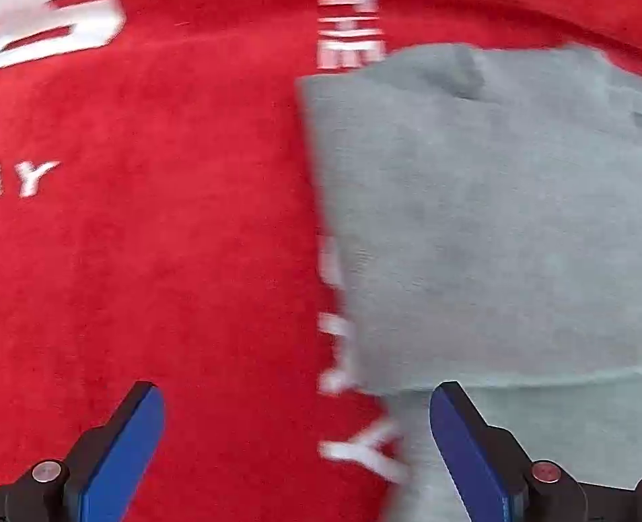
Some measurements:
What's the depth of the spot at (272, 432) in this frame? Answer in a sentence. Its depth is about 16.7 cm.
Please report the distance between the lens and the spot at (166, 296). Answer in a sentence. The spot at (166, 296) sits about 19.8 cm away.
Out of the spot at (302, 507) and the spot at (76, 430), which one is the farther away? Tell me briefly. Looks like the spot at (76, 430).
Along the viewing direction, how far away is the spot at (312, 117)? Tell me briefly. 19.5 cm from the camera.
